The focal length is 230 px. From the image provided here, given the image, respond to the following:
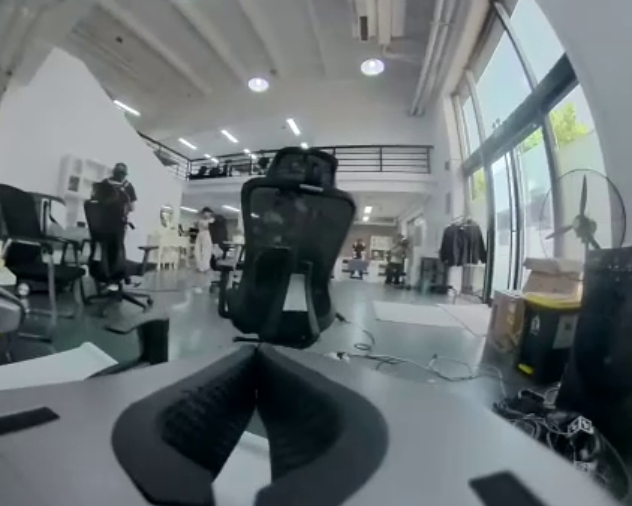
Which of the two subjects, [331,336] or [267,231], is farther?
[331,336]

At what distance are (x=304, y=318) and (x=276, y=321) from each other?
13.3 cm

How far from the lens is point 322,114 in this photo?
618.0 cm

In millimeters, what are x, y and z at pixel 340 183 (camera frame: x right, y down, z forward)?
(728, -1915, 6251)

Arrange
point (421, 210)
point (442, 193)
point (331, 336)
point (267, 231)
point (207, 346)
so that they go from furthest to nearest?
point (421, 210)
point (442, 193)
point (331, 336)
point (207, 346)
point (267, 231)

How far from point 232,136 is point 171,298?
5.80m

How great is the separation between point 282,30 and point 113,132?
4613 millimetres

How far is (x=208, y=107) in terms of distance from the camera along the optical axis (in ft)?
19.46

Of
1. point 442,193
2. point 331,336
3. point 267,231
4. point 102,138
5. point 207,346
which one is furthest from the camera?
point 442,193

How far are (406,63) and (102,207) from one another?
7.10 meters

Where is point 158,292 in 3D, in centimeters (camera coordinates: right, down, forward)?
(-211.0, 58.8, 259.7)

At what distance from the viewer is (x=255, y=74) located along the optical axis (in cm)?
552.4

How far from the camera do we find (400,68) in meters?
5.02

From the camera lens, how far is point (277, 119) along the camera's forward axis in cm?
620.3

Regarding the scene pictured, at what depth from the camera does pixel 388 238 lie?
6.64 metres

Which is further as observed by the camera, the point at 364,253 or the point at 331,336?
the point at 364,253

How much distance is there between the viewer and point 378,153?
20.446 feet

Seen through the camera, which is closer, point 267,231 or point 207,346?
point 267,231

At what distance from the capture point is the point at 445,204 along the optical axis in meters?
5.36

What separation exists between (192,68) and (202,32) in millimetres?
1571

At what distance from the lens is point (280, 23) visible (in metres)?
3.83

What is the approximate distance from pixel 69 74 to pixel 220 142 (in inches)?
192.61

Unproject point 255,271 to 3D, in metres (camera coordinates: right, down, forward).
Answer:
(-0.260, 0.085, 0.967)
